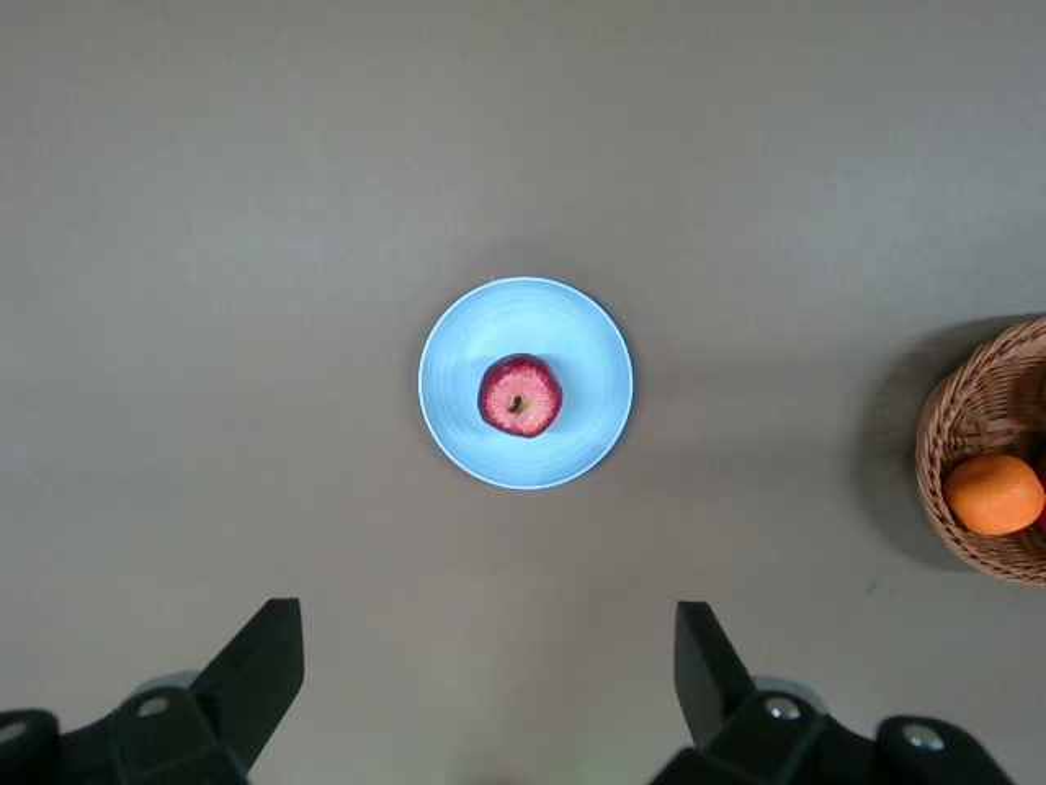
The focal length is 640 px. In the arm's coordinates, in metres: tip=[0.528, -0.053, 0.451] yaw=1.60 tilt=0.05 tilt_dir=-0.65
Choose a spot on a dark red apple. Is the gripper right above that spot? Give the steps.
Dark red apple: pixel (520, 393)
Where the gripper would land: (529, 418)
Error right in the image ≈ -0.007 m
Error up in the image ≈ 0.021 m
Image right, in the arm's axes = (cos(yaw), sin(yaw)) = (cos(1.60), sin(1.60)) = (-0.029, 1.000)
Image up, in the arm's axes = (-sin(yaw), cos(yaw)) = (-1.000, -0.029)
Move = error right × image right + error up × image up = -0.007 × (-0.029, 1.000) + 0.021 × (-1.000, -0.029) = (-0.021, -0.008) m
New position = tip + move = (0.528, -0.053) + (-0.021, -0.008) = (0.507, -0.061) m
Length of the move = √((-0.021)² + (-0.008)²) = 0.022 m
Lined up (within 0.02 m)? 0.022 ≥ 0.02, so no
